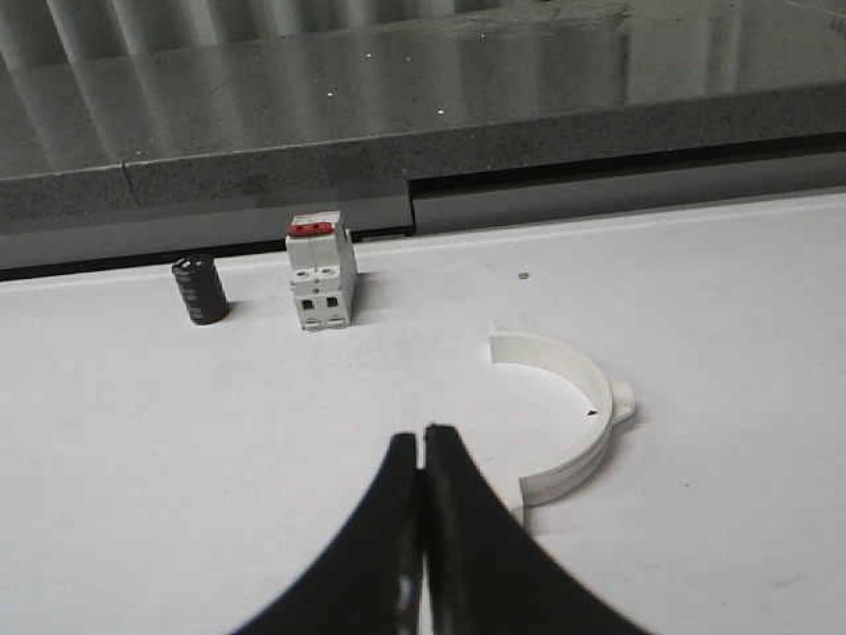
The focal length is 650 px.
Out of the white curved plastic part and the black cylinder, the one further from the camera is the black cylinder.
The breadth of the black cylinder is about 1.1 inches.
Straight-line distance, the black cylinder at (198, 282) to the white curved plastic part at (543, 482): 11.7 inches.
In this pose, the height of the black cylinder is 1.9 inches.
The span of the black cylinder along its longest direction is 2.1 inches.
